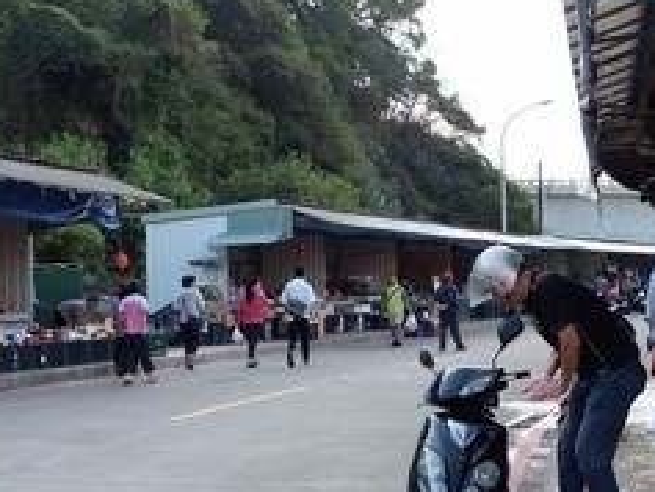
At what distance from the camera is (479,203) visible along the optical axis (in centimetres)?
6563

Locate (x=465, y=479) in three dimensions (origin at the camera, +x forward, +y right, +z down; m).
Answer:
(6.38, 0.67, 1.14)

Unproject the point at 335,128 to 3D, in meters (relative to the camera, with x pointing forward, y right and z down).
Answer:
(54.37, 0.38, -4.79)

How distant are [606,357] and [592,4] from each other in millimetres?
1945

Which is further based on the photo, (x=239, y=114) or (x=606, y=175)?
(x=239, y=114)

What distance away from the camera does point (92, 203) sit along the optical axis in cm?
2368

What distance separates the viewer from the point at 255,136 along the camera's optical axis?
49302 mm

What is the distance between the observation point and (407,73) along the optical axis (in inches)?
2548

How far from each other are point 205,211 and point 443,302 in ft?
21.1

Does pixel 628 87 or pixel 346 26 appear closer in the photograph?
pixel 628 87

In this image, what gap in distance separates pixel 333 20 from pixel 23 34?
23.3 metres

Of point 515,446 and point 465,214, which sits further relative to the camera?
point 465,214

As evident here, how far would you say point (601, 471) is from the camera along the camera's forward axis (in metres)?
6.98

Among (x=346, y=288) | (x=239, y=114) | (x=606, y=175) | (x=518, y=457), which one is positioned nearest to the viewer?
(x=518, y=457)

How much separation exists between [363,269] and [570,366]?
3710cm

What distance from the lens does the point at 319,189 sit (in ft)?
155

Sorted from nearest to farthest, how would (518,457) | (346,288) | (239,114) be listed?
1. (518,457)
2. (346,288)
3. (239,114)

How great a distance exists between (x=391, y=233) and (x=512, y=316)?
2970cm

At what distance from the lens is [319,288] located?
37392 millimetres

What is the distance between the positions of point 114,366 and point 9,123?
1801 centimetres

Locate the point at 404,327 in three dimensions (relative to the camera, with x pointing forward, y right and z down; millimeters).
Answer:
(34852, 2051, 2154)

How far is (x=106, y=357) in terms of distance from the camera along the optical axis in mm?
25095

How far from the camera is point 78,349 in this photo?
24.0m
